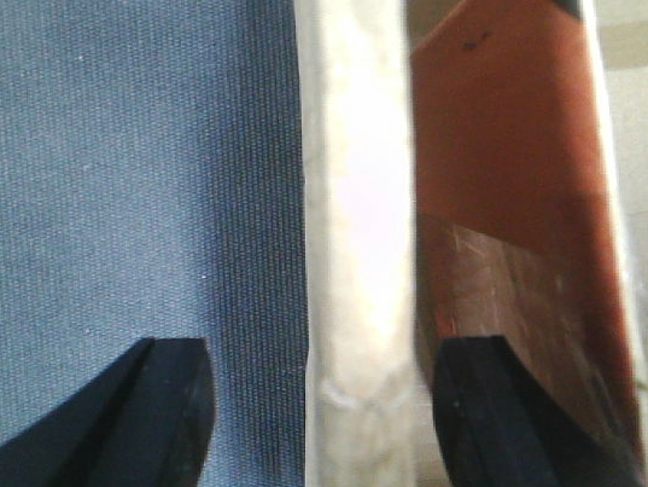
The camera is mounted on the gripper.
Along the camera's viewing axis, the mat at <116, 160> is 241 mm out.
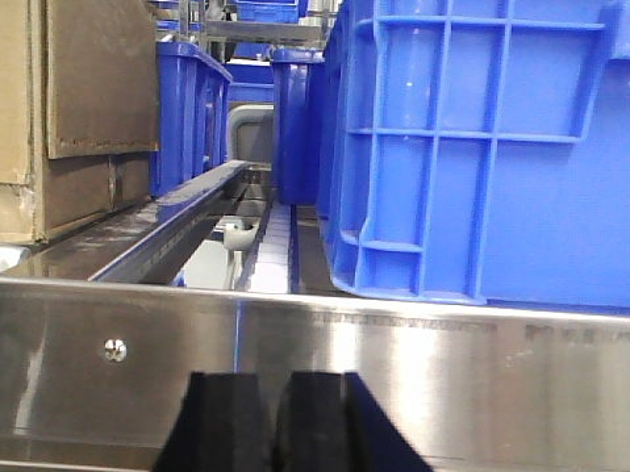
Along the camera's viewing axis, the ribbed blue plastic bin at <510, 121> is 295 mm out.
